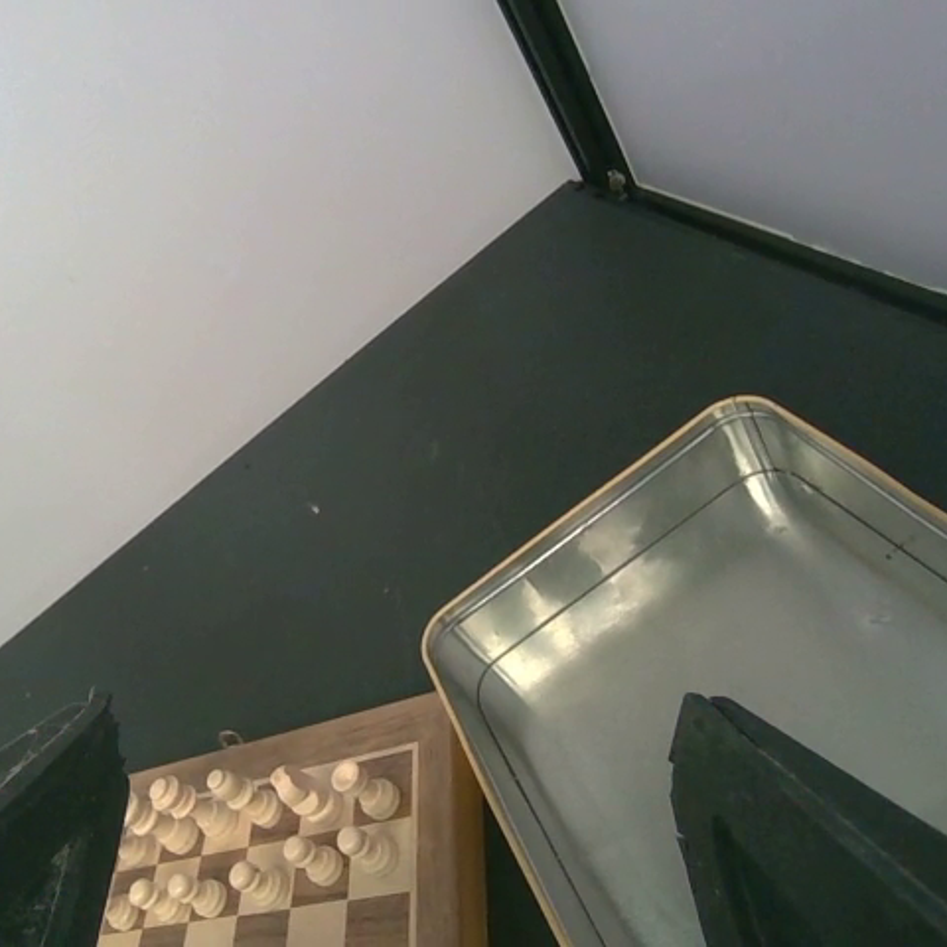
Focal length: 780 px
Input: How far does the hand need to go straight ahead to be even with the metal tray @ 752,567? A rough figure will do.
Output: Approx. 0.22 meters.
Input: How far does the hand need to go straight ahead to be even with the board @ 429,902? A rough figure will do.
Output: Approx. 0.12 meters.
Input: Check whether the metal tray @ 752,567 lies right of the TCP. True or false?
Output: True.
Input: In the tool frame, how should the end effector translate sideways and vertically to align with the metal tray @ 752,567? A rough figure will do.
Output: Shift 0.16 meters right and 0.11 meters down.
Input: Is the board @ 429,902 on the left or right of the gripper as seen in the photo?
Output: Hmm, right.
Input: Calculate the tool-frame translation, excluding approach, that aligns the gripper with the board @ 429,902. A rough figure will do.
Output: The gripper should go 0.02 meters right and 0.21 meters down.
